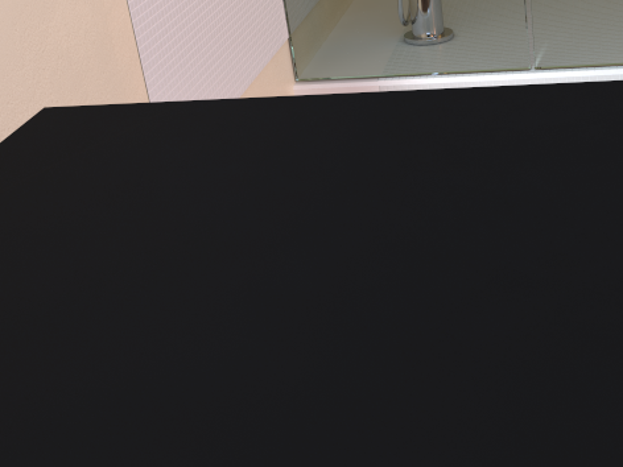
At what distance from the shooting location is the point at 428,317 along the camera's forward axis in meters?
0.68

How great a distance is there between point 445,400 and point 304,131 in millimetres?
438

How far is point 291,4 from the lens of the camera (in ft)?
10.6

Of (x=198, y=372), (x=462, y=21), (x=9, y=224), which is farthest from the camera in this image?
(x=462, y=21)

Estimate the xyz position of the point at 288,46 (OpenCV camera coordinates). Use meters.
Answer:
(-0.07, -0.53, 3.28)

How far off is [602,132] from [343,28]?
236 centimetres

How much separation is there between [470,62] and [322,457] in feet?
8.92

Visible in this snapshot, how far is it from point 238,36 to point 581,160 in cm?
203

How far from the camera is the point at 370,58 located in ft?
10.7

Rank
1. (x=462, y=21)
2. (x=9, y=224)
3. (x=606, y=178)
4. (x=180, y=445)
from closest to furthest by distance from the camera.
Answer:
1. (x=180, y=445)
2. (x=606, y=178)
3. (x=9, y=224)
4. (x=462, y=21)

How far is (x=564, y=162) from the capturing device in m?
0.86

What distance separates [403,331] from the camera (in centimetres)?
67

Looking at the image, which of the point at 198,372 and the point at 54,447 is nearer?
the point at 54,447

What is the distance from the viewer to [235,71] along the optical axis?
2.78 meters

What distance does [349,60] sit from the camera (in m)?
3.26

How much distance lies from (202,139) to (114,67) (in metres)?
1.14

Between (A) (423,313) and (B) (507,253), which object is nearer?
(A) (423,313)

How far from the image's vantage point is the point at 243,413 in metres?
0.61

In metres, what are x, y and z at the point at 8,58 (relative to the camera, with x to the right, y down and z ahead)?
(-0.45, -0.26, 1.73)

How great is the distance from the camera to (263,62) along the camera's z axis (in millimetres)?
3014

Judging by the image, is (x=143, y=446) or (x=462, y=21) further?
(x=462, y=21)

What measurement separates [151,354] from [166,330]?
1.1 inches

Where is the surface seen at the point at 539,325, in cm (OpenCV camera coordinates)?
(13, 5, 66)
